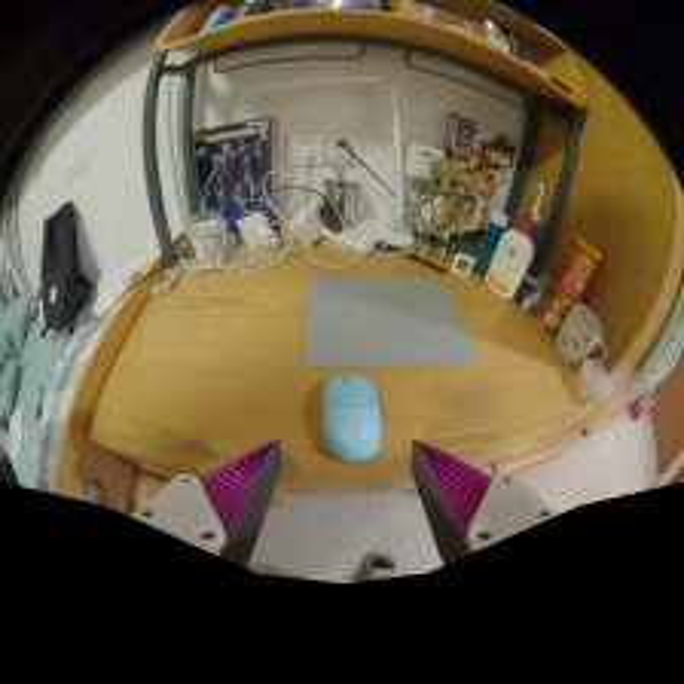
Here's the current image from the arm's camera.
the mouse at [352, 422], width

In reality, the mouse at [352, 422] is 2.3 inches wide.

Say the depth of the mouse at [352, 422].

The mouse at [352, 422] lies at roughly 10.5 inches from the camera.

